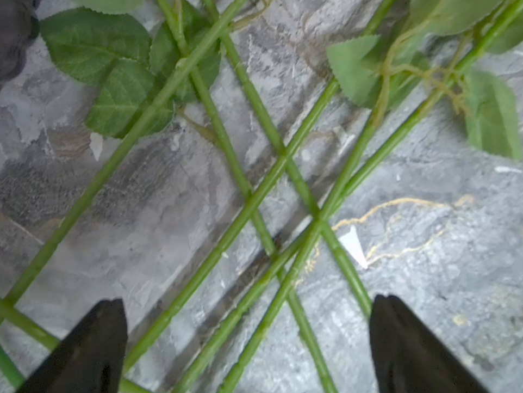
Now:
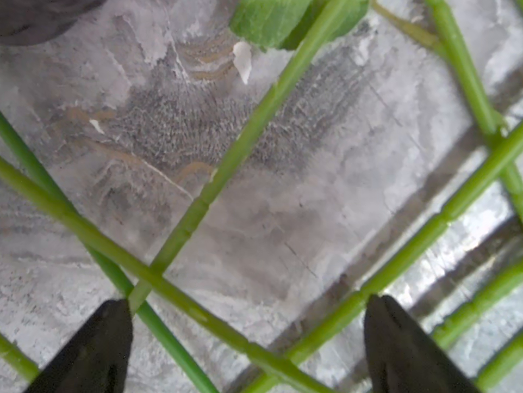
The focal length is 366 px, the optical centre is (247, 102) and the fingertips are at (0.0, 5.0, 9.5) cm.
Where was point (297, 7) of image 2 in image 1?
[128, 113]
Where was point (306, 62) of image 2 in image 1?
[132, 147]
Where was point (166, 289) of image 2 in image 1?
[17, 318]
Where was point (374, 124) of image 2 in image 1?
[182, 190]
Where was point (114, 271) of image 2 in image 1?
out of view
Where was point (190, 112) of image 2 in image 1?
[53, 181]
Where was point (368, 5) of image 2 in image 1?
[175, 114]
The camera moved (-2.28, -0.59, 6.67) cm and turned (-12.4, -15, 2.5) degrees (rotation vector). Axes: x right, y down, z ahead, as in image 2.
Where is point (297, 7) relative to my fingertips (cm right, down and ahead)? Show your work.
Same point in image 1: (128, 113)
Lens distortion: small
Corrected for the turn = (128, 113) rotated by (12.4, 15, -2.5) degrees = (226, 37)
Disparity in x = 226 - 297 = -71 px
Pixels from centre = 226 - 247 = -21 px
Depth = (focal length * move right - pixels from centre * move ahead) / disparity = (366 * (-2.28) - (-21) * 6.67) / (-71) = (-834.48 - (-140.07)) / (-71) = -694.41 / (-71) = 9.8 cm
Right of the camera = (x - centre x) * depth / focal length = (297 - 247) * 9.8 / 366 = 1.3 cm
Down from the camera = (y - centre y) * depth / focal length = (7 - 102) * 9.8 / 366 = -2.5 cm
From the fingertips = (right, down, depth) - fingertips = (1.3, -2.5, 9.8) - (0.0, 5.0, 9.5) = (1.3, -7.5, 0.3) cm
Would closing now pinch that exact spot? no
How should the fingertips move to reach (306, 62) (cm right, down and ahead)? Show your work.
Same point in image 1: (132, 147)
Lens distortion: small
Corrected for the turn = (132, 147) rotated by (12.4, 15, -2.5) degrees = (232, 70)
Disparity in x = 232 - 306 = -74 px
Pixels from centre = 232 - 247 = -15 px
Depth = (focal length * move right - pixels from centre * move ahead) / disparity = (366 * (-2.28) - (-15) * 6.67) / (-74) = (-834.48 - (-100.05)) / (-74) = -734.43 / (-74) = 9.9 cm
Right of the camera = (x - centre x) * depth / focal length = (306 - 247) * 9.9 / 366 = 1.6 cm
Down from the camera = (y - centre y) * depth / focal length = (62 - 102) * 9.9 / 366 = -1.1 cm
From the fingertips = (right, down, depth) - fingertips = (1.6, -1.1, 9.9) - (0.0, 5.0, 9.5) = (1.6, -6.1, 0.4) cm
Would closing now pinch that exact spot? no
